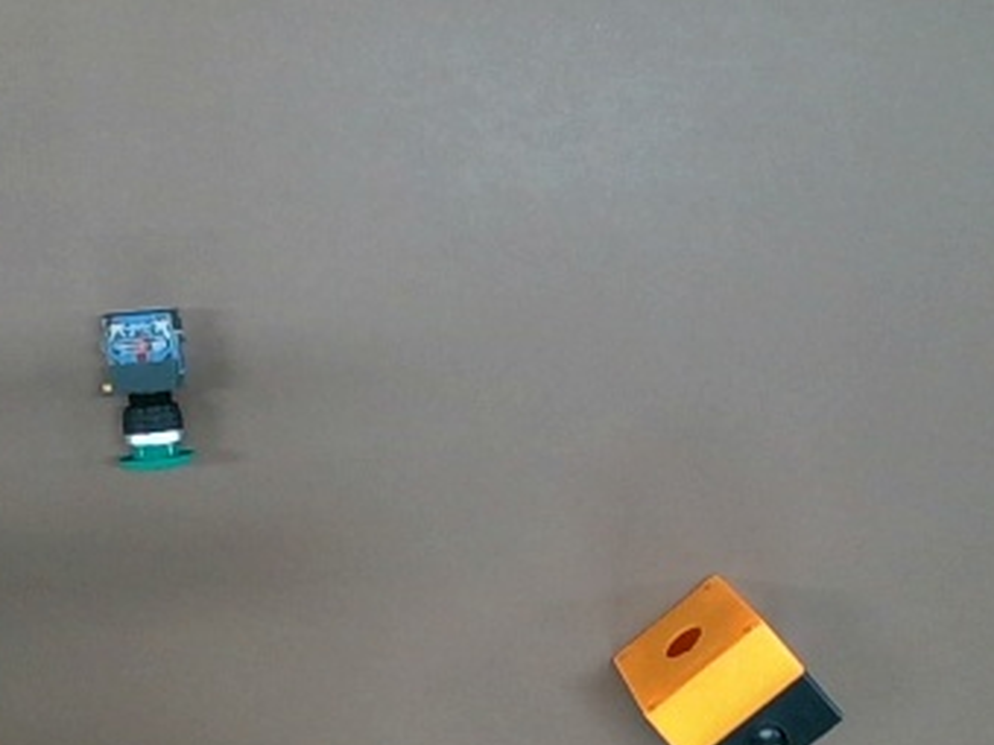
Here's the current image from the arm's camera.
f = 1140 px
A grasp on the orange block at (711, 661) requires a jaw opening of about 0.070 m.
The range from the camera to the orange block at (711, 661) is 0.534 m.
